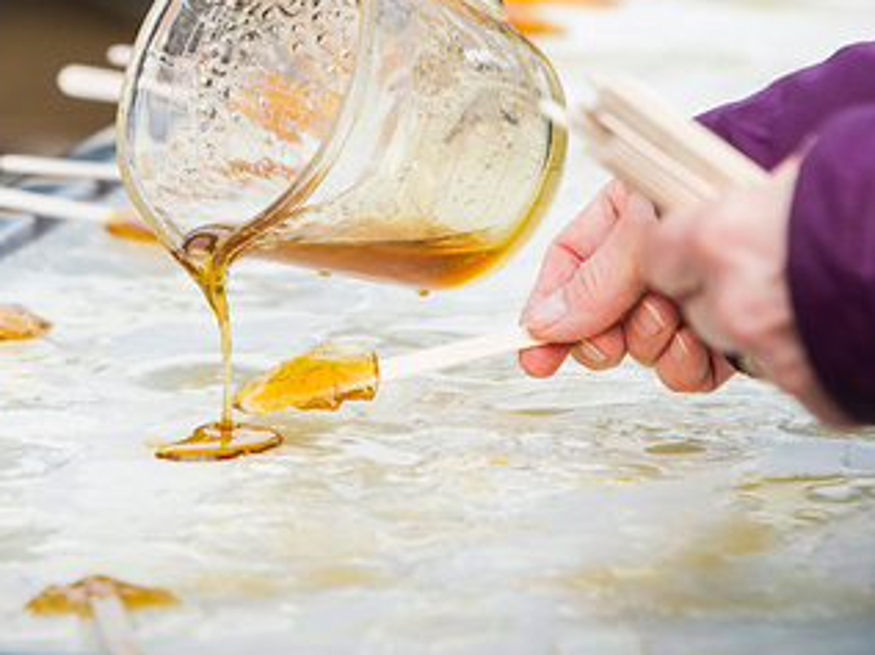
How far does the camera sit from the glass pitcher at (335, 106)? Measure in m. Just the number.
1.26
